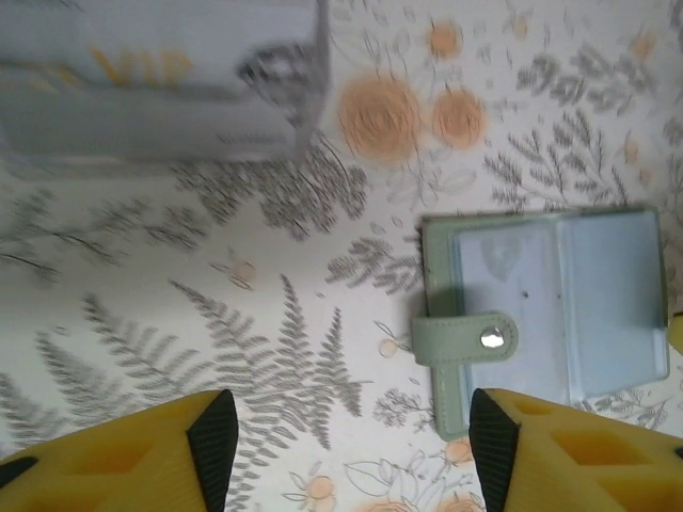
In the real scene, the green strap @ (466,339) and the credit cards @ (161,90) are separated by 14.8 centimetres, point to point.
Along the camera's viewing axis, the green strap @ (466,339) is 17.7 centimetres out.
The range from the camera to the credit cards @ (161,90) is 13.0 centimetres.
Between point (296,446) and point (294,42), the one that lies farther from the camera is point (296,446).
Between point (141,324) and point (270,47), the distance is 10.9 centimetres.
